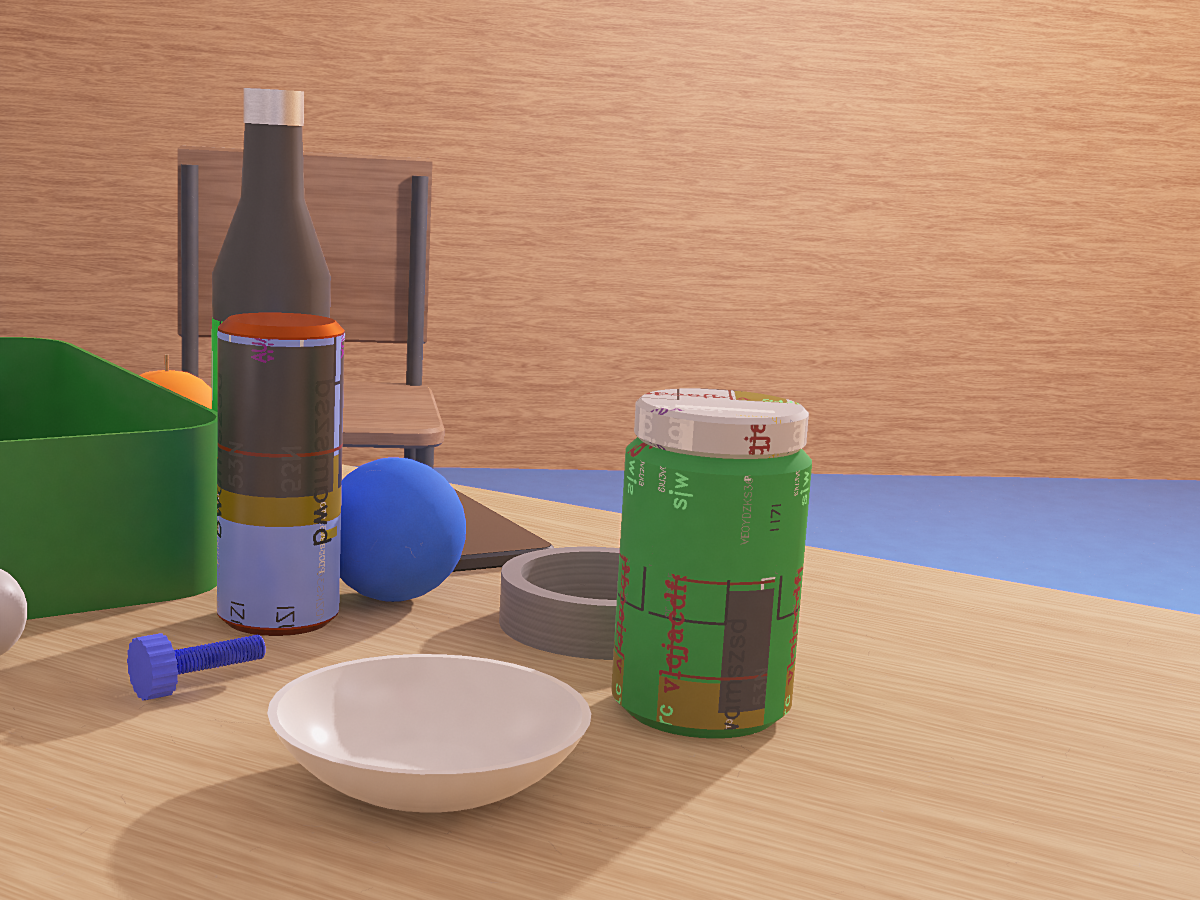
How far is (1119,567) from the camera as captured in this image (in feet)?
11.549

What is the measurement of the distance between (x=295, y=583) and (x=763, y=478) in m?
0.220

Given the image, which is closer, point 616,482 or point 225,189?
point 225,189

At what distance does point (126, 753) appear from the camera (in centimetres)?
53.6

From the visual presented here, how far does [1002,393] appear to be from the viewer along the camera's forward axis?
4371mm

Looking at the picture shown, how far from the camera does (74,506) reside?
0.669 metres

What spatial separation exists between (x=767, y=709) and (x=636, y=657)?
2.08 inches

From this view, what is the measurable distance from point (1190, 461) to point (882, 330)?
104.1cm

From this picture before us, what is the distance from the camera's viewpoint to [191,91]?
3.846 meters

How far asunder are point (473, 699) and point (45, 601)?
222 mm

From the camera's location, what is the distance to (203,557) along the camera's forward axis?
713mm

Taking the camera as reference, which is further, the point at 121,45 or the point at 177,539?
the point at 121,45

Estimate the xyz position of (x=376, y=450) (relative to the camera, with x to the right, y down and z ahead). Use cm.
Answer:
(-59.6, 0.1, 411.3)

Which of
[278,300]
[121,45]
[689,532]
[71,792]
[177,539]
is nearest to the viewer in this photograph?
[71,792]

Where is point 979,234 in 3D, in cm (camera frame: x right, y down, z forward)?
(104.8, -59.5, 426.0)

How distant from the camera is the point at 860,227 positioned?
4.201m

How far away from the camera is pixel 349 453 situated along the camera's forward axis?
161.51 inches
